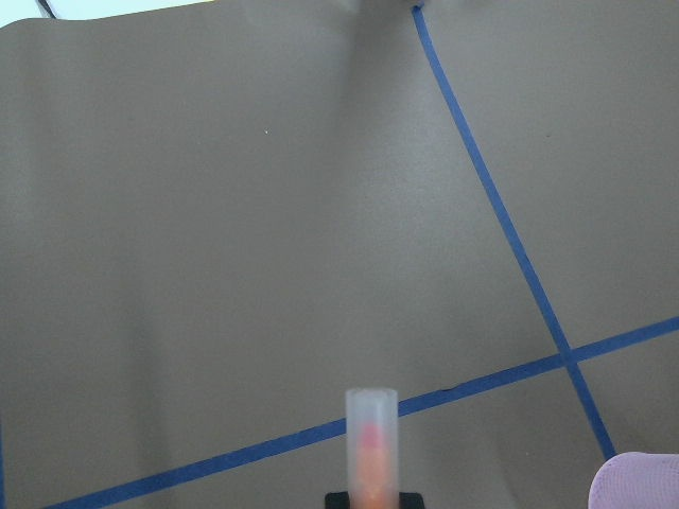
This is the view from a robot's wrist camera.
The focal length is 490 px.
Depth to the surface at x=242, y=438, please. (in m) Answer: 0.334 meters
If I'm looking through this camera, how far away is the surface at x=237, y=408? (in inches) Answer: 13.4 inches
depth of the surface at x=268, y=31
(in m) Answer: 0.458 meters
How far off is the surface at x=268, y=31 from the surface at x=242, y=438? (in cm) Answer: 35.6 centimeters
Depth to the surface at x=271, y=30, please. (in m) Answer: 0.459 meters
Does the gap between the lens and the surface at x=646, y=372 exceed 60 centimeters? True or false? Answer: False
